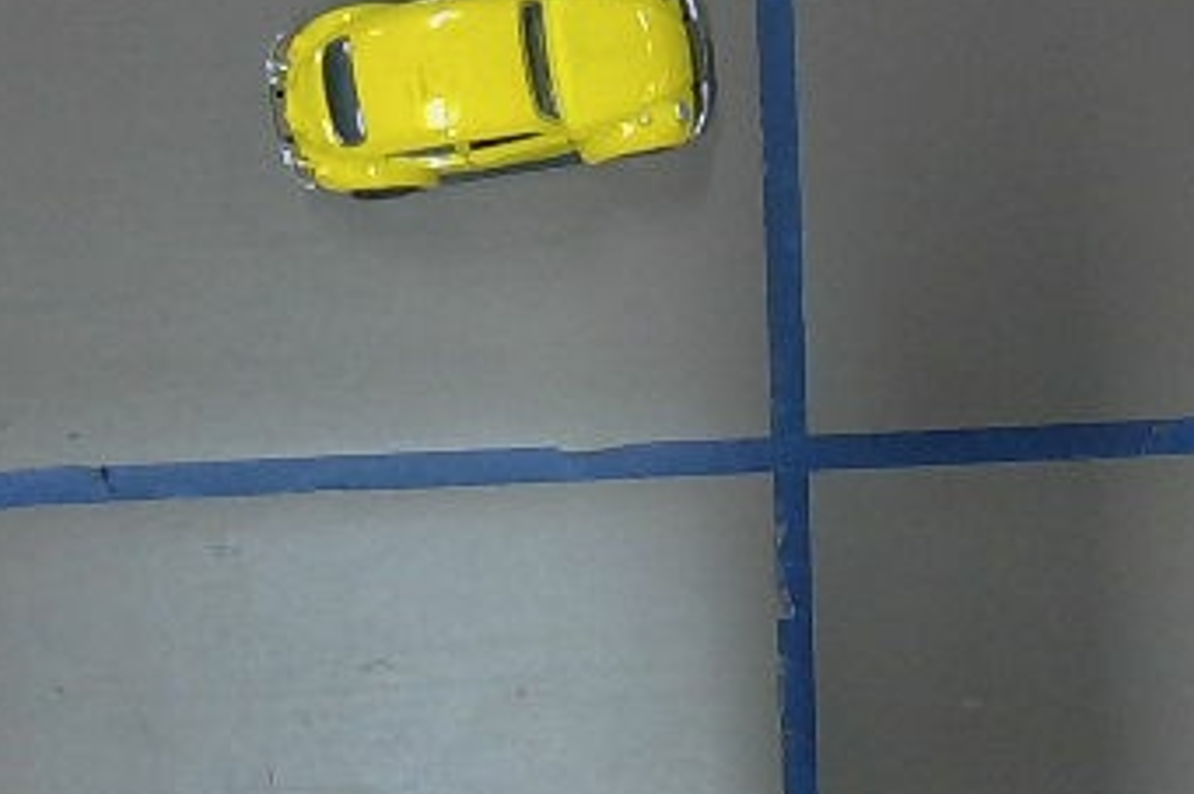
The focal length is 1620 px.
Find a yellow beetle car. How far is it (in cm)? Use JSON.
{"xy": [400, 96], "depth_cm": 40.4}
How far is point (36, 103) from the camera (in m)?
0.437
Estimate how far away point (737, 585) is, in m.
0.459
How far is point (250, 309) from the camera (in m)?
0.447
